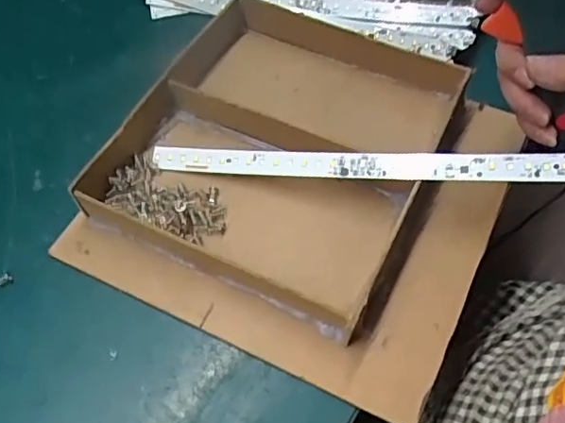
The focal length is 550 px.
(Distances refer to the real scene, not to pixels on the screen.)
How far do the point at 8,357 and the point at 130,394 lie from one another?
8.4cm

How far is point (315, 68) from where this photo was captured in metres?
0.455

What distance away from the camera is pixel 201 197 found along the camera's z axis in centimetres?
38.9

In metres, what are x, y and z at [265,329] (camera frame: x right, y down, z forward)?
(-0.010, 0.073, 0.338)

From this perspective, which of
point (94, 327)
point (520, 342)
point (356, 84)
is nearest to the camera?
point (94, 327)

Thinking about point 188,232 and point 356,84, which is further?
point 356,84

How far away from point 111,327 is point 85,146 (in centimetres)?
15.3

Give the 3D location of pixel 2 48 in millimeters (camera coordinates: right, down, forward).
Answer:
(-296, -172, 588)

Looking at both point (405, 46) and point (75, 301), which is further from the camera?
point (405, 46)

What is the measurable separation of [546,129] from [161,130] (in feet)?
0.891

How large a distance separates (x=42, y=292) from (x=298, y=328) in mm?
170

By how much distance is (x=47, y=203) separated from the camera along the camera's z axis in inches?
15.61

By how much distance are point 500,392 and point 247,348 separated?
0.539ft

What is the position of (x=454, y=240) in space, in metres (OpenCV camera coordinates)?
(0.115, 0.019, 0.367)

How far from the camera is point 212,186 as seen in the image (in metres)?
0.391

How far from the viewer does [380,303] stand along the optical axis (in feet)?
1.132

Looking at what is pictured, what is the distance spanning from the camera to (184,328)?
34.1 centimetres

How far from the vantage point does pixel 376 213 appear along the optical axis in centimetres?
37.7

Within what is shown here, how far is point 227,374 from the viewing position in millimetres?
325

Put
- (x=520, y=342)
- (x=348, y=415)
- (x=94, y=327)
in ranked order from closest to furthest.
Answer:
1. (x=348, y=415)
2. (x=94, y=327)
3. (x=520, y=342)

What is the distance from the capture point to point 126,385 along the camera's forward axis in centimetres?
32.3

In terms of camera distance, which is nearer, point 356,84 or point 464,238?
point 464,238

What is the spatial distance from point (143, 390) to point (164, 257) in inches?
3.46
